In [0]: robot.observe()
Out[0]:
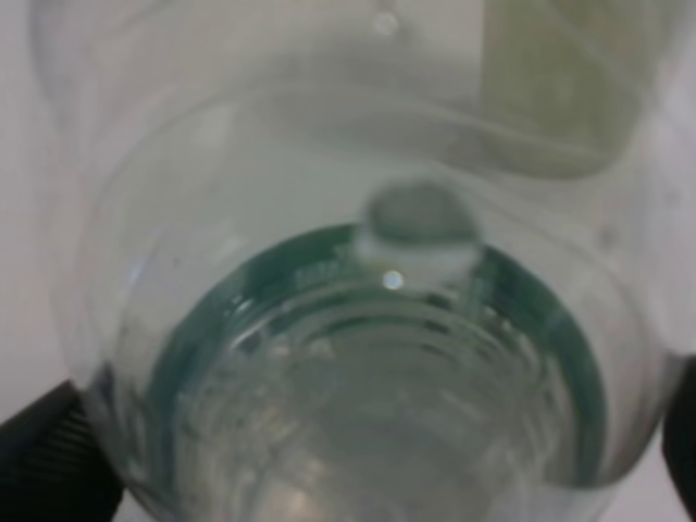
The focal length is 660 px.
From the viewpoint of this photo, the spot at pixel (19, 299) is 17.5cm away.
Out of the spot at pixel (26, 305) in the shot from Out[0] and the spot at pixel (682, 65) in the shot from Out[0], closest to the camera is the spot at pixel (26, 305) in the shot from Out[0].
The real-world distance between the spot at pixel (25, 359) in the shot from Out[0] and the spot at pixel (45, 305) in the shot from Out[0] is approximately 2.0cm.
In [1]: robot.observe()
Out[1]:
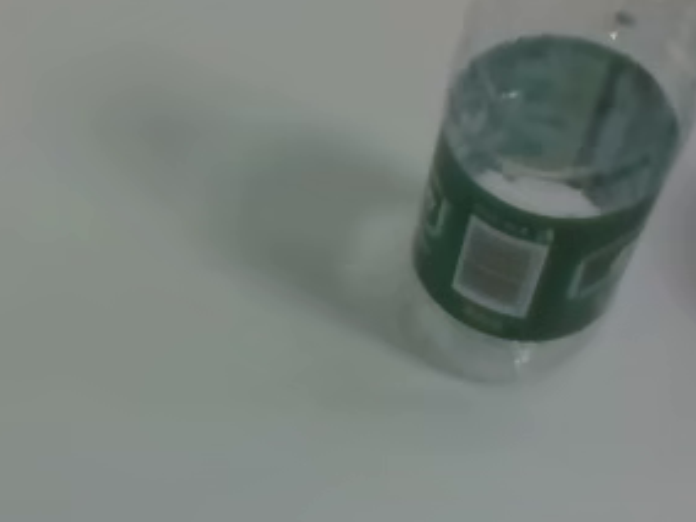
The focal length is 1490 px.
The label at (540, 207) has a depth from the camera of 36.0cm.
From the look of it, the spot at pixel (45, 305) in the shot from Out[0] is 17.7cm from the camera.
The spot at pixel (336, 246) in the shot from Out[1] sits 44.6cm from the camera.
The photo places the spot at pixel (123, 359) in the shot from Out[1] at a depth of 40.8cm.
